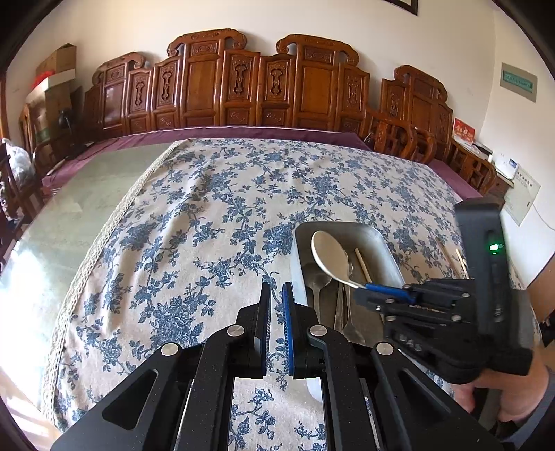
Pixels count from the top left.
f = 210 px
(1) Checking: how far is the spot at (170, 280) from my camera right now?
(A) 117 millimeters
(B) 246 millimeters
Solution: B
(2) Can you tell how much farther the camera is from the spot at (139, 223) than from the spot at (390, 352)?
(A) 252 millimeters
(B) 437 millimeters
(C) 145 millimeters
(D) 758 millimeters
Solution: A
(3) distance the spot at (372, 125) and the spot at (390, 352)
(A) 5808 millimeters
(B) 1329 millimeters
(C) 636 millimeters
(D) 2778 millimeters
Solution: B
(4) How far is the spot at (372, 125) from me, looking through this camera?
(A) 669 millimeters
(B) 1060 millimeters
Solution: B
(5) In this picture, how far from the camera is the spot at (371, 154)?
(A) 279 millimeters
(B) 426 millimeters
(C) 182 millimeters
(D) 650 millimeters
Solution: D
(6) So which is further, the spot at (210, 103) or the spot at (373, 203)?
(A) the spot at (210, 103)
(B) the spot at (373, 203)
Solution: A
